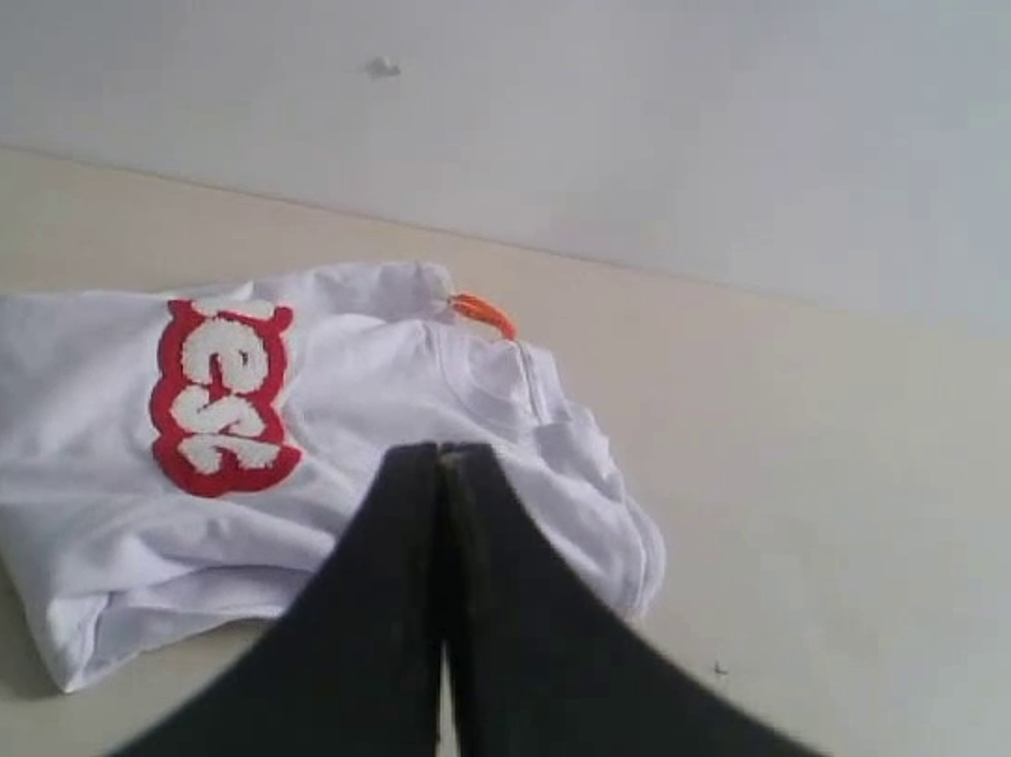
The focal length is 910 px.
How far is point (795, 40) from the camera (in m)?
0.694
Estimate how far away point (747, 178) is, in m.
0.769
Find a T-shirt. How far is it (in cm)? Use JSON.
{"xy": [180, 448], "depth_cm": 42.1}
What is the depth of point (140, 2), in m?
0.603
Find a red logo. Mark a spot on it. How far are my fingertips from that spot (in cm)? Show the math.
Where the fingertips would meet: at (440, 512), depth ≈ 12.0 cm
Red logo: at (221, 351), depth ≈ 48.3 cm
Forward = object depth - fingertip depth = 48.3 - 12.0 = 36.3 cm
Right of the fingertips ≈ -11.0 cm
Down from the fingertips ≈ 1.2 cm
Distance = √(forward² + right² + down²) = √(36.3² + (-11.0)² + 1.2²) = 37.9 cm
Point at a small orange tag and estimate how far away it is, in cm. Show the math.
Location: (474, 308)
Edge pixels: (453, 297), (516, 329)
Span in pixels = √((516 - 453)² + (329 - 297)²) = 71 px
True span ≈ 4.7 cm
Depth = focal length × true span / span in pixels = 910 × 4.7 / 71 = 60.2 cm
